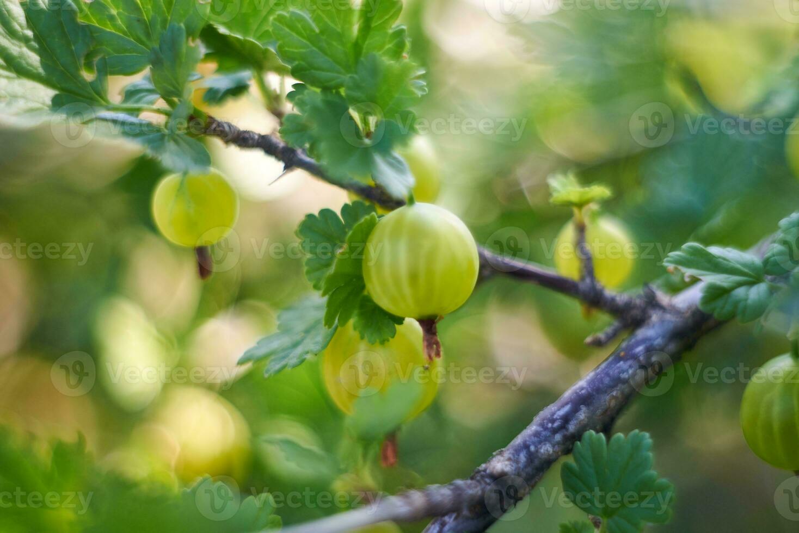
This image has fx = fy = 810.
What's the camera's distance to the green leaf @ (161,143) (millimetres)? Answer in JSON.
Answer:
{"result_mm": 107}
From the camera, how far is the dark green leaf @ (348,274) (millimetres)? Answer in JSON.
Answer:
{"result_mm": 108}
